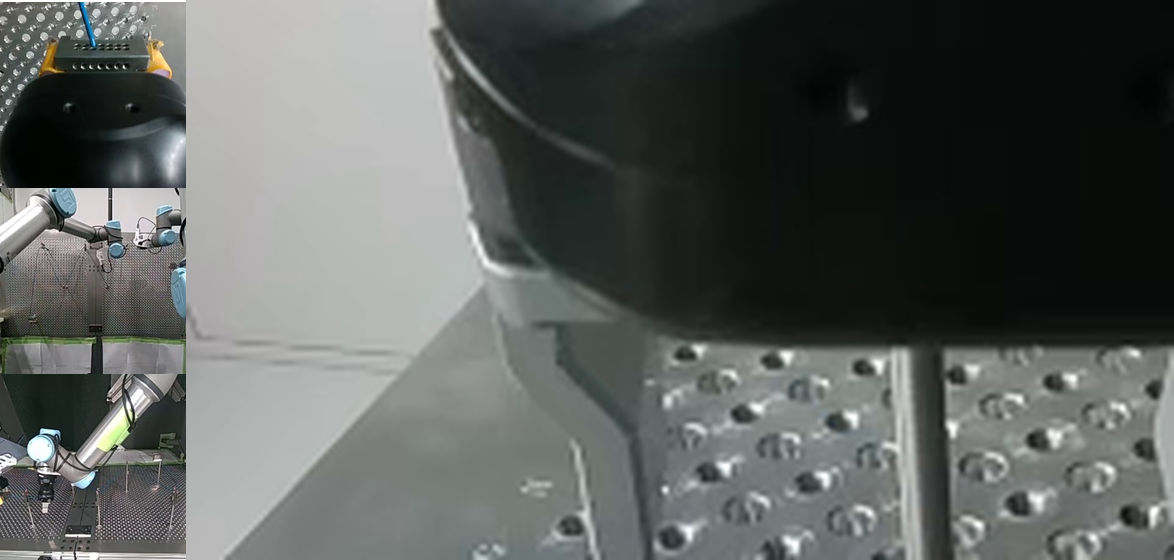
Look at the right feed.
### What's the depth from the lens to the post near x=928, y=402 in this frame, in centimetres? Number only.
22

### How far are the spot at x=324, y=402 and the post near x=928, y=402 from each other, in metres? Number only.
1.51

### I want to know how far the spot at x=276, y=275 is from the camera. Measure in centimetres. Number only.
169

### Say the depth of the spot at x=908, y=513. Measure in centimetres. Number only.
23

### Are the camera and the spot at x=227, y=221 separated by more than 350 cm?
no

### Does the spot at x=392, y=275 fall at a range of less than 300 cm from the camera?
yes

